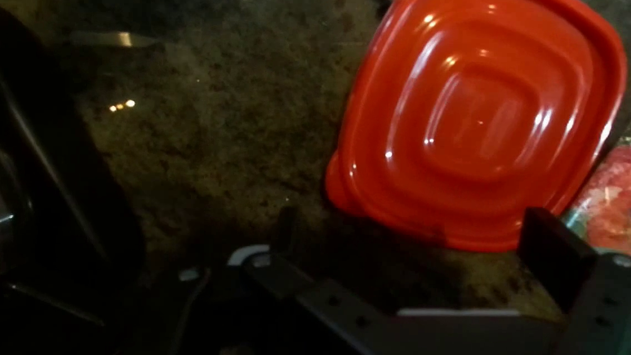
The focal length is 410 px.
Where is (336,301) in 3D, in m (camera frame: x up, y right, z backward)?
(-0.028, 0.005, -0.090)

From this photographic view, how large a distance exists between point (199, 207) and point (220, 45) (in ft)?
0.344

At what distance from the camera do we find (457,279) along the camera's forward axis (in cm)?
28.1

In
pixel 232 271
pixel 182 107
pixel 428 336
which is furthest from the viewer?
pixel 182 107

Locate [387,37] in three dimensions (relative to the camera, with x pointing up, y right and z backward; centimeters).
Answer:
(7.3, 3.7, -21.1)

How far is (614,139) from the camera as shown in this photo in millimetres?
250

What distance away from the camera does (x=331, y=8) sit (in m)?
0.237

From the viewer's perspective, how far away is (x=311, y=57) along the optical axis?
24.6cm

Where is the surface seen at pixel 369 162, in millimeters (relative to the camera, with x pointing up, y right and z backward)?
(9, 31, -236)

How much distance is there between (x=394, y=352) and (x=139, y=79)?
0.237 metres

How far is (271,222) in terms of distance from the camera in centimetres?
27.6

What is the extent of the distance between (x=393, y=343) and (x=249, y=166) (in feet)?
0.666

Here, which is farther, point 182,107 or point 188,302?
point 182,107

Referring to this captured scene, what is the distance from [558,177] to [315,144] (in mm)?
153

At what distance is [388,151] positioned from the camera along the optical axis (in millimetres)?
236

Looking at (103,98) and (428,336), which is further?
(103,98)

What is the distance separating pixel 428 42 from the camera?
218 mm

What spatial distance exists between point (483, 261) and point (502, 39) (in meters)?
0.145

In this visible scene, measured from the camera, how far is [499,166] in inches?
9.66

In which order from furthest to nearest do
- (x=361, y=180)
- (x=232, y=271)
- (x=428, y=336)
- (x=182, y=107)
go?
(x=182, y=107) → (x=361, y=180) → (x=232, y=271) → (x=428, y=336)

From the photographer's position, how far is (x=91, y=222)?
24.4cm

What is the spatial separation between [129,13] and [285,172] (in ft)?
0.429
